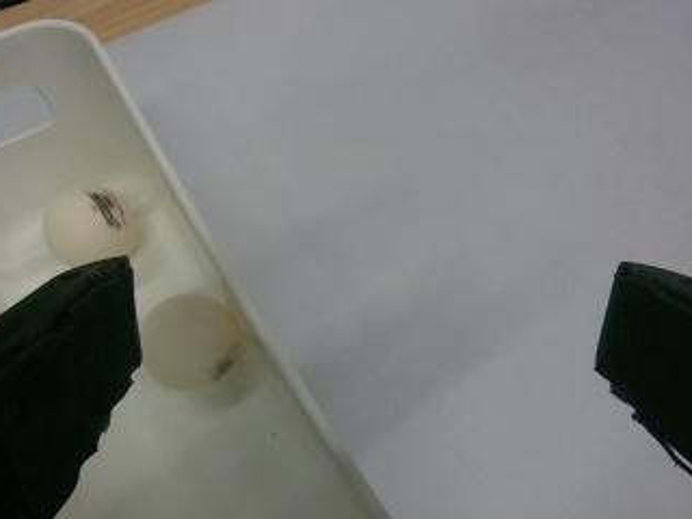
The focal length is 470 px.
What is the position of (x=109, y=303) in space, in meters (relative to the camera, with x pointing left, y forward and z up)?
(0.038, 0.074, -0.007)

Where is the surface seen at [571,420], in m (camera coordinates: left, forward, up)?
(-0.101, 0.213, -0.072)

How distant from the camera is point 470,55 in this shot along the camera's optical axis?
0.31 m

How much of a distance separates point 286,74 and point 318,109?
0.112ft

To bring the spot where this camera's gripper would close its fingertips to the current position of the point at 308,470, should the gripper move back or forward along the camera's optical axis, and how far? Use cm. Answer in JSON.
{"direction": "forward", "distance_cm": 8.1}

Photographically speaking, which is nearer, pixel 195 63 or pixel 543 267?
pixel 543 267

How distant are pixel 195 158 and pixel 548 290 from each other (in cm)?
20.0

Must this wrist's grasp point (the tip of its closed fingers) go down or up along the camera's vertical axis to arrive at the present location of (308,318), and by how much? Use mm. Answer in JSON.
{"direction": "down", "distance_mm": 21}

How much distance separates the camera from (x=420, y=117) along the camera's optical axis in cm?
28.2

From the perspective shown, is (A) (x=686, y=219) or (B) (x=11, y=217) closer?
(B) (x=11, y=217)

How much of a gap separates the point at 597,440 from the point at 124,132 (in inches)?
10.01

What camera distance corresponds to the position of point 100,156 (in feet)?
0.73

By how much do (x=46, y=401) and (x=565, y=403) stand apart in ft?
0.70

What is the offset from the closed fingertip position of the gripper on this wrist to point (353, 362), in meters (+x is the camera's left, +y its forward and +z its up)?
(0.001, 0.103, -0.040)

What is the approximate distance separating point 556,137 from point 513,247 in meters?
0.08

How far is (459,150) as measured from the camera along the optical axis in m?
0.27

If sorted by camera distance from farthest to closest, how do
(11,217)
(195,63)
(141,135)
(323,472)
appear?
(195,63) > (11,217) > (323,472) > (141,135)

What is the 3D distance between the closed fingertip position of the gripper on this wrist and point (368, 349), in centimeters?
11.2

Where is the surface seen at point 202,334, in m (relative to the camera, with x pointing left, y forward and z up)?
(0.067, 0.214, -0.035)

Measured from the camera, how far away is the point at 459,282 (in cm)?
23.9

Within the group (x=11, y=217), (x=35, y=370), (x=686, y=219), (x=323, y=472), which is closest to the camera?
(x=35, y=370)

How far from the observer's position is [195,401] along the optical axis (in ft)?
0.68

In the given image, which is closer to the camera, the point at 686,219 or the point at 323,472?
the point at 323,472

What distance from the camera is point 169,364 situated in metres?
0.21

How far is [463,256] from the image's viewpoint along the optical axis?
24.5 centimetres

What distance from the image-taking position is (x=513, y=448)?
20.6 centimetres

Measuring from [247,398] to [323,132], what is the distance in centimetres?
15.4
